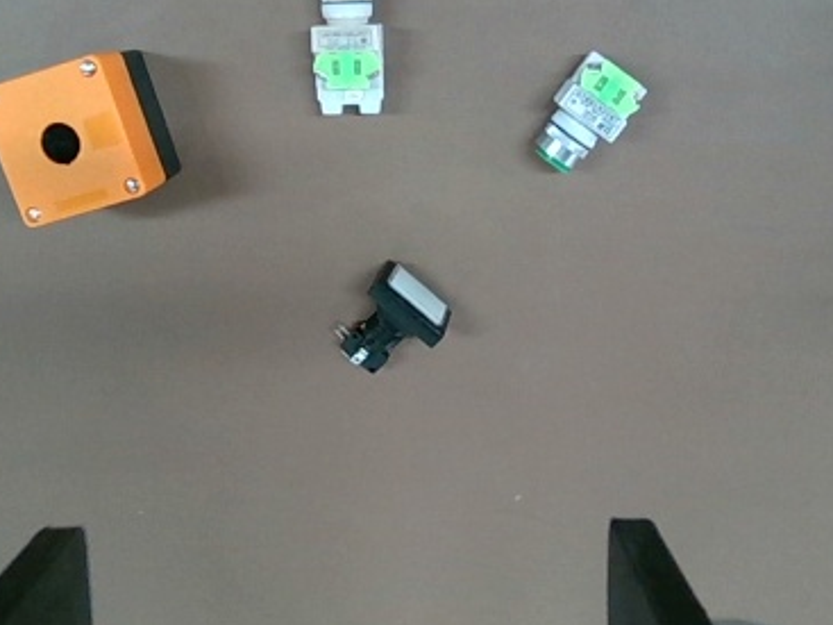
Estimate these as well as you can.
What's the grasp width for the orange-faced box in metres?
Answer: 0.09 meters.
